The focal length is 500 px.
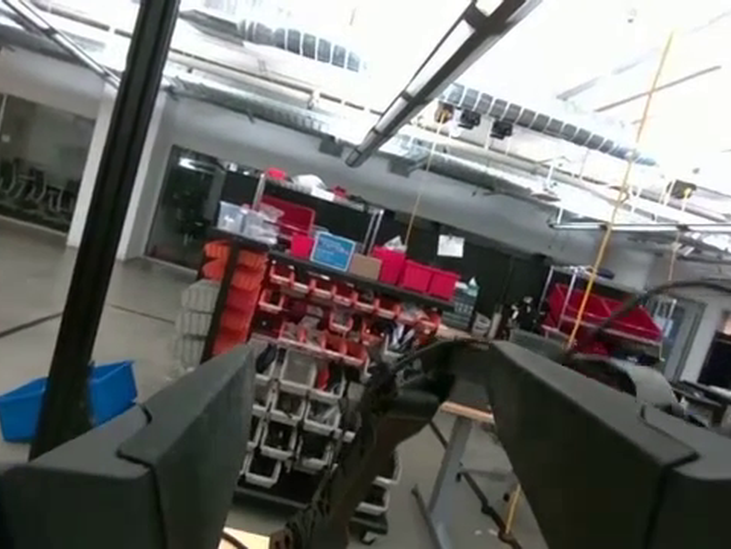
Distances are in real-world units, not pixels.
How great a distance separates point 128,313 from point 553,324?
414.2cm

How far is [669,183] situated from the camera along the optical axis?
494.0 centimetres

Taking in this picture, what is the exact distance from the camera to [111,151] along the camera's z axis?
559 millimetres

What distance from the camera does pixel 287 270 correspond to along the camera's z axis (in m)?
2.33

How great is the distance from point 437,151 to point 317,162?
4.393 ft

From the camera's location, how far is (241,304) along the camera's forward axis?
105.91 inches

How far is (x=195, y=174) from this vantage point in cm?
556.7

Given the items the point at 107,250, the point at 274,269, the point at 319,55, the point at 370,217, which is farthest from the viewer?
the point at 370,217

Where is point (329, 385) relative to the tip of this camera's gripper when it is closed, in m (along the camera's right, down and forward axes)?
(-0.182, 0.523, 2.303)

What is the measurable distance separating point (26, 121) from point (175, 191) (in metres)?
2.02

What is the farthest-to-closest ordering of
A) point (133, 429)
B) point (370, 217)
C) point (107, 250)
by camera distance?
point (370, 217) → point (107, 250) → point (133, 429)

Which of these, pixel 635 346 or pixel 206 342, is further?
pixel 635 346

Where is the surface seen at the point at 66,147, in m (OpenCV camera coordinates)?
(-3.596, -1.532, 5.581)

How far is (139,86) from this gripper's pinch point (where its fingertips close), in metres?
0.57

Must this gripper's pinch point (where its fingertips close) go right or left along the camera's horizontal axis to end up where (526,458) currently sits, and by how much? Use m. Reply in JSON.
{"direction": "right", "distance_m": 0.029}

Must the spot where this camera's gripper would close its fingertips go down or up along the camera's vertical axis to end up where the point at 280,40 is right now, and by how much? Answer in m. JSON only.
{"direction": "up", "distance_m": 1.935}

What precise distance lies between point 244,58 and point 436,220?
8.551 ft

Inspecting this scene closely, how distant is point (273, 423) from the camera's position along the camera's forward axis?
7.813 feet

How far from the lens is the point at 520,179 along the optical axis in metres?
5.46

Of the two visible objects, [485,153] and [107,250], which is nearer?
[107,250]

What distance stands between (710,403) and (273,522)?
4775 millimetres

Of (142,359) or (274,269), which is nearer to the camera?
(274,269)

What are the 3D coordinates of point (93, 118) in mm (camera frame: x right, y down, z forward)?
(-3222, -1853, 5539)

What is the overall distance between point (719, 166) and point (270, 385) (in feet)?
14.60

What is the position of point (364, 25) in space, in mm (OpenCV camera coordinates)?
(-16, -1957, 3891)

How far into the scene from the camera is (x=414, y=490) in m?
3.04

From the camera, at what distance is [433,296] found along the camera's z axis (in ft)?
7.94
